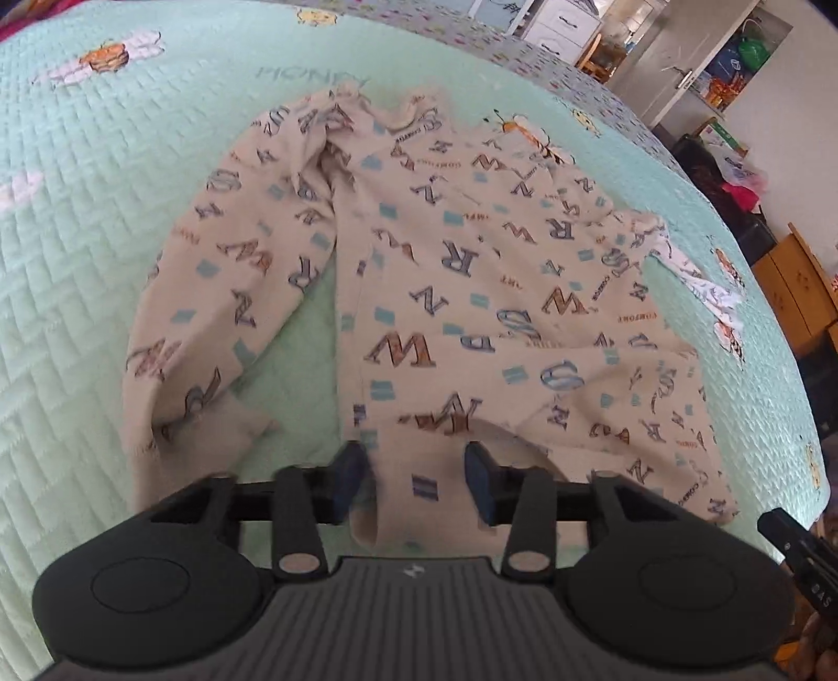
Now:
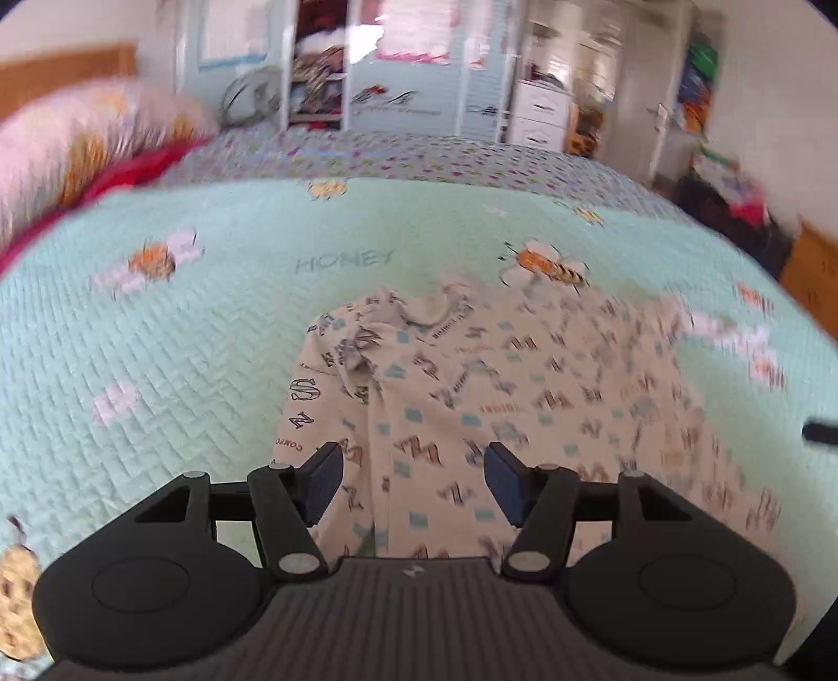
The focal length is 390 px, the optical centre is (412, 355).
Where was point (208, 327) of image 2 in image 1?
[140, 116]
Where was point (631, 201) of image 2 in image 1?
[630, 131]
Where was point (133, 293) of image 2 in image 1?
[74, 84]
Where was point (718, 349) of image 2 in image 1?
[689, 288]
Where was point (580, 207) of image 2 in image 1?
[579, 112]
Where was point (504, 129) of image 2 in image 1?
[520, 28]
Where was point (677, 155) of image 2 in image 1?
[688, 118]
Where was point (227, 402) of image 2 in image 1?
[133, 190]
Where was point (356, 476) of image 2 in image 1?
[256, 286]
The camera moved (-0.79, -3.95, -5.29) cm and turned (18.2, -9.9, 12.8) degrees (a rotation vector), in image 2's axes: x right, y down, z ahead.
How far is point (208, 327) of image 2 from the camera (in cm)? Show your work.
Same point in image 1: (140, 116)
Lens distortion: too large to triangulate
Depth by eye ≈ 36.1 cm
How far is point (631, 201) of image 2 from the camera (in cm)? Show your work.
Same point in image 1: (630, 131)
Lens distortion: too large to triangulate
Depth by eye ≈ 101.9 cm
